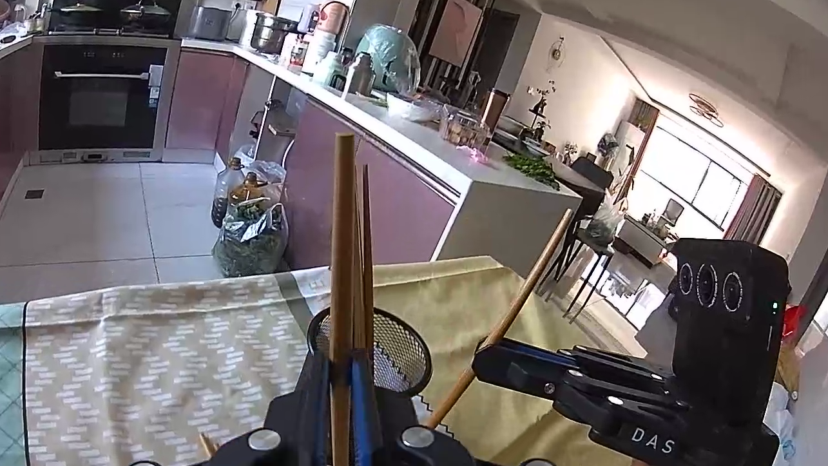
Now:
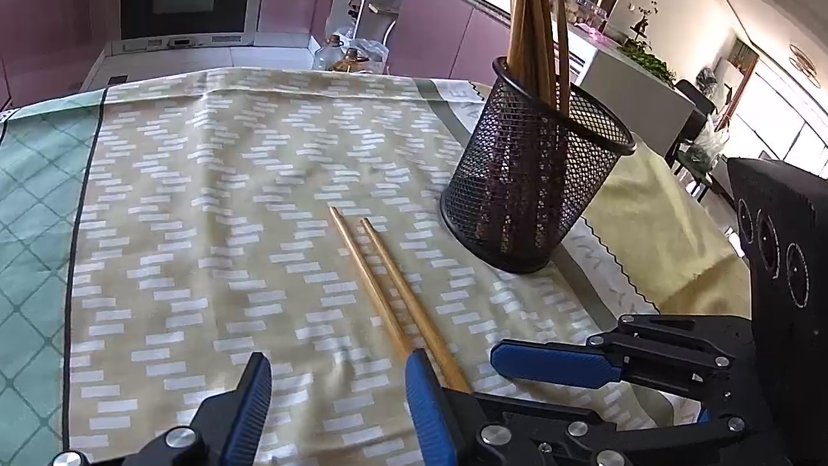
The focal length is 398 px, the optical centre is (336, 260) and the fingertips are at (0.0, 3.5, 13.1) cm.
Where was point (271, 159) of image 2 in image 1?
[155, 389]
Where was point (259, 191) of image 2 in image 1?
[148, 421]
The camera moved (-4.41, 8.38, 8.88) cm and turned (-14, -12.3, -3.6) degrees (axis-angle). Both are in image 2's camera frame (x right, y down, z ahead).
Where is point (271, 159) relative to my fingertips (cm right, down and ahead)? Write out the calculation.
Match in image 1: (155, 389)
Lens distortion: too large to triangulate
Estimated depth ≈ 23.7 cm
Right of the camera ≈ -4.0 cm
Down from the camera ≈ -6.2 cm
From the fingertips = (right, down, depth) - fingertips = (-4.0, -6.2, 23.7) - (0.0, 3.5, 13.1) = (-4.0, -9.7, 10.6) cm
Between the fingers? no
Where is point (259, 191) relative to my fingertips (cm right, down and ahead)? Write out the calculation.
Match in image 1: (148, 421)
Lens distortion: too large to triangulate
Estimated depth ≈ 21.5 cm
Right of the camera ≈ -4.3 cm
Down from the camera ≈ -3.8 cm
From the fingertips = (right, down, depth) - fingertips = (-4.3, -3.8, 21.5) - (0.0, 3.5, 13.1) = (-4.3, -7.3, 8.4) cm
Between the fingers? no
